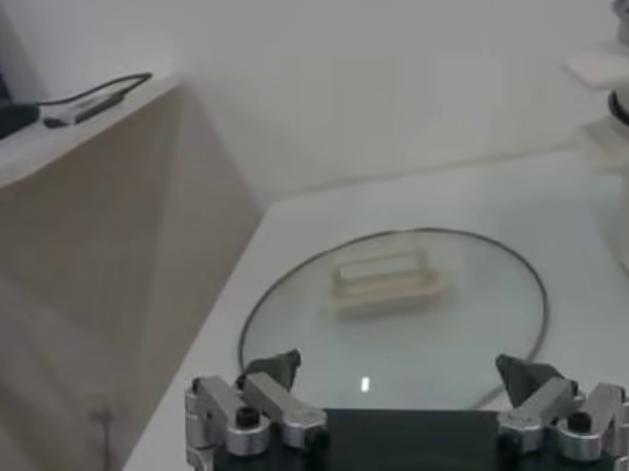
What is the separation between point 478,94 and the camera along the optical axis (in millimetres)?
646

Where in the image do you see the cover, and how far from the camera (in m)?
[394,315], 0.454 m

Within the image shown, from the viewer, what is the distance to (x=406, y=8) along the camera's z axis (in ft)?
2.018

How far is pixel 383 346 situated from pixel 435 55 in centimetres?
39.9

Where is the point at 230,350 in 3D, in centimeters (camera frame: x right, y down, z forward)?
(-7.7, 10.8, 48.6)

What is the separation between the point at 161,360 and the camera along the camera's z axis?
1006 mm

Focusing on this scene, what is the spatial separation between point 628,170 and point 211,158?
58.1 centimetres

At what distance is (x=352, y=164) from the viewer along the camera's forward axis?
0.732 m

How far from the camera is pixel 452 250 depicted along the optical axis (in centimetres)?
51.7

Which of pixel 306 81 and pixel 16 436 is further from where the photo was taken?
pixel 16 436

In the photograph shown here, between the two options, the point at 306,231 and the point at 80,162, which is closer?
the point at 306,231

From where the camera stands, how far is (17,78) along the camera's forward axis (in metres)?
0.769

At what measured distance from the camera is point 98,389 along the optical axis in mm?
1078

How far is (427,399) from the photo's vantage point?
36.6 centimetres

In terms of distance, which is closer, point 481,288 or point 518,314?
point 518,314

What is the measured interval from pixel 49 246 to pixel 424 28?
0.706 meters

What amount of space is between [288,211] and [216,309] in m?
0.209

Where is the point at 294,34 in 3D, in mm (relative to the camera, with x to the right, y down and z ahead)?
(-24, -260, 660)
